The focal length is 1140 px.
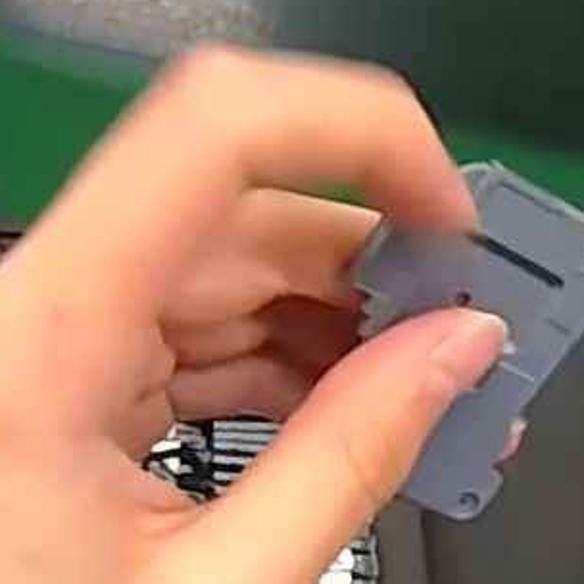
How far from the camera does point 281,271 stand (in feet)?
0.511

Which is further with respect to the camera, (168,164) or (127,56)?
(127,56)

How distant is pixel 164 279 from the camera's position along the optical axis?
0.417 ft

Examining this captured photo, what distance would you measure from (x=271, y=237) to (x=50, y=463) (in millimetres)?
45

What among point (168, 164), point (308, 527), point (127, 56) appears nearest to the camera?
point (168, 164)

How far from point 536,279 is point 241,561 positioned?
0.057m

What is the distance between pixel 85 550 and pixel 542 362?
7.2 cm

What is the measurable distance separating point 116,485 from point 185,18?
0.443 m

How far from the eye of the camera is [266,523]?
0.462 ft

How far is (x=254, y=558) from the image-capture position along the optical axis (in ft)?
0.454

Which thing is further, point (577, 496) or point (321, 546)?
point (577, 496)

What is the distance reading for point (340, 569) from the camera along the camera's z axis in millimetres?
336

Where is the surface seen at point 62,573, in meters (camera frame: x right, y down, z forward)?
(-0.026, 0.032, 0.128)

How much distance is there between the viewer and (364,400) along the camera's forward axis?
0.486 ft

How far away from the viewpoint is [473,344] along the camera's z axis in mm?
155

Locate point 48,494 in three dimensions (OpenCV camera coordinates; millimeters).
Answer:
(-27, 23, 126)

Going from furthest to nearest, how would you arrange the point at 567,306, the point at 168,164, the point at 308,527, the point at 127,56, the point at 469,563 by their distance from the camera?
the point at 127,56, the point at 469,563, the point at 567,306, the point at 308,527, the point at 168,164

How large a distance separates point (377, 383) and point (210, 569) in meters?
0.033

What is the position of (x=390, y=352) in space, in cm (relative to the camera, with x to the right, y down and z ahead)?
(1.3, 0.8, 15.2)

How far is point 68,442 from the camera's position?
0.415 ft

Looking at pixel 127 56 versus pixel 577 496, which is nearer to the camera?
pixel 577 496

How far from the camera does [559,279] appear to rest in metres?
0.161
